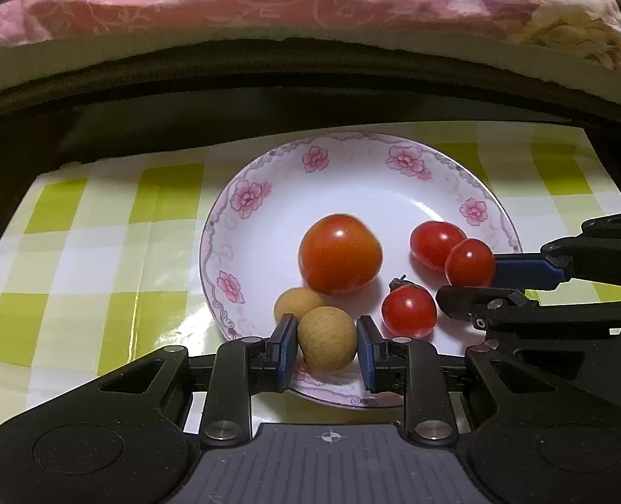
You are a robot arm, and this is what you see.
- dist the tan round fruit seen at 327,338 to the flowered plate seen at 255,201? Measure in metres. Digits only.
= 0.113
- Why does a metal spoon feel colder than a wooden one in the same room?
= Metal conducts heat away from your hand faster than wood does.
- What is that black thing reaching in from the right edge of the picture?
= Another robotic gripper
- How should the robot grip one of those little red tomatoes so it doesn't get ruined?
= Hold it gently around its sides with light pressure so the skin doesn't split.
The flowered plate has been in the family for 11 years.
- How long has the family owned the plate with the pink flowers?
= The family has owned it for 11 years.
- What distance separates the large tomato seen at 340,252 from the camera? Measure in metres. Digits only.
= 0.172
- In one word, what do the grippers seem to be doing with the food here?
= Sorting
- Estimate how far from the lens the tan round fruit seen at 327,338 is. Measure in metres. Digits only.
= 0.138
